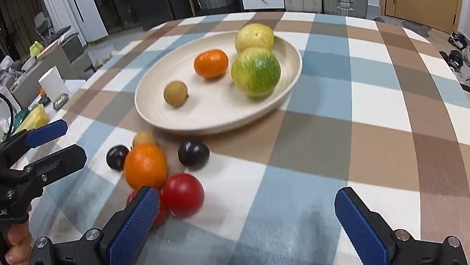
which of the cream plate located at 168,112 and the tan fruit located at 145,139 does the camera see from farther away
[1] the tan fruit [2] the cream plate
2

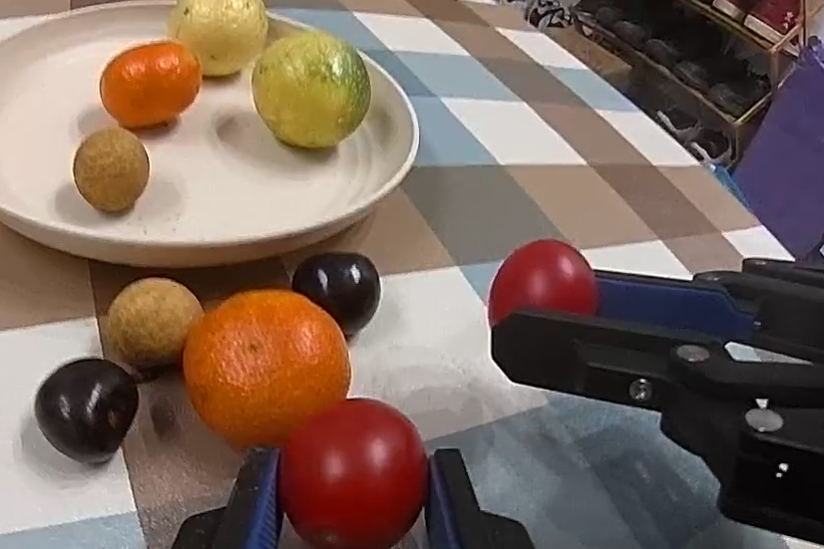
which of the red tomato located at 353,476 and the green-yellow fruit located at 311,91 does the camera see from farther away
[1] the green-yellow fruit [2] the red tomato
1

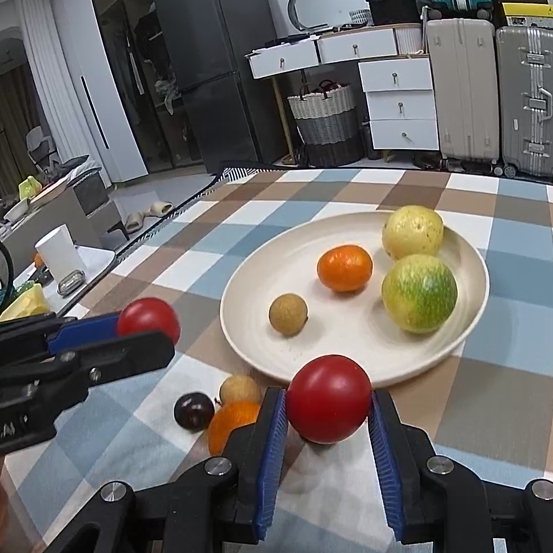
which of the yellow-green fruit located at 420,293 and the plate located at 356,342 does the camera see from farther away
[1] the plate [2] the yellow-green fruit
1

